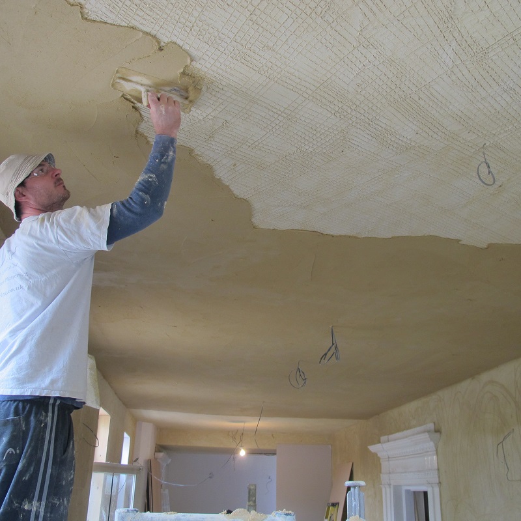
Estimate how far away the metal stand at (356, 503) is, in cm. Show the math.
Edge pixels: (349, 480), (349, 519)
Real span: about 28.3 cm
Span in pixels = 519 - 480 = 39 px
Focal length: about 520 px
Distance from the camera = focal length * real span / span in pixels = 520 * 28.3 / 39 = 377.3 cm
